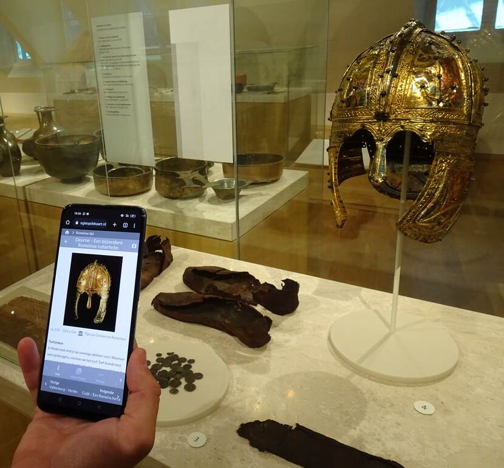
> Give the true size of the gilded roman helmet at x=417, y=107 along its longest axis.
Roughly 0.245 m.
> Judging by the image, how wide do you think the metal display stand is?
The metal display stand: about 0.143 m.
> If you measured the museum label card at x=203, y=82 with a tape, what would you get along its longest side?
Best guess, 0.257 m.
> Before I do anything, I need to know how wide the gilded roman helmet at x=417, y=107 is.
Maybe 0.169 m.
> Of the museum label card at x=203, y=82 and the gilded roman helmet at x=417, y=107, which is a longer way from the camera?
The museum label card is the farther one.
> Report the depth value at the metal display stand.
Depth: 0.923 m.
